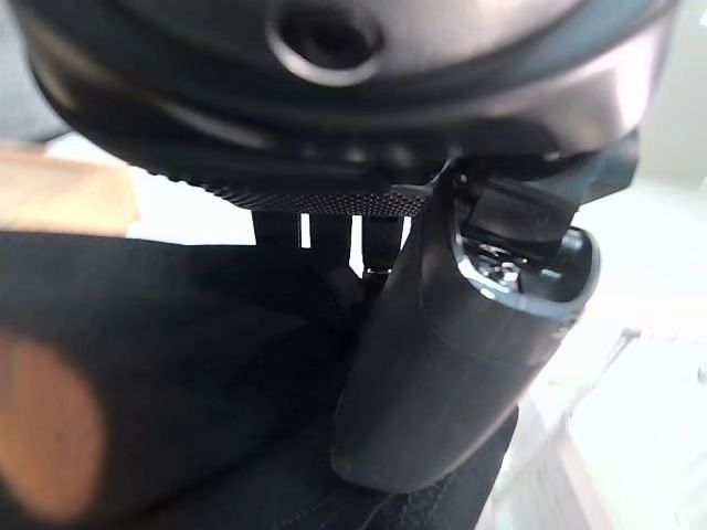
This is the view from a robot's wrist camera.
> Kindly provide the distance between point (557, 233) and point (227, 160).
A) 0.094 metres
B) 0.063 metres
B
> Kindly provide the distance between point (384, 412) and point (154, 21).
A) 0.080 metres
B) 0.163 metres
A
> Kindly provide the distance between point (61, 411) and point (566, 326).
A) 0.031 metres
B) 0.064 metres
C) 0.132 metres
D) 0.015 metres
C
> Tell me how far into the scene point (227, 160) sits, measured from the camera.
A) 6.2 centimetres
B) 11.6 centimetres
A
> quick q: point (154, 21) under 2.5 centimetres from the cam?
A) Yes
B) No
B
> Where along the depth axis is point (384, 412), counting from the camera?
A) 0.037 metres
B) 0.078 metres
B
